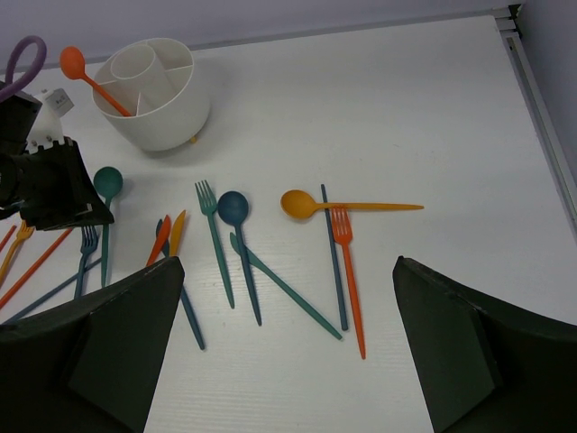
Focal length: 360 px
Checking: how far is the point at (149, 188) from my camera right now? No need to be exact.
~20 inches
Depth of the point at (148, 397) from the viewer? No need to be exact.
~5 inches
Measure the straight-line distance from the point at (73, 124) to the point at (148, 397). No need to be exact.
~24 inches
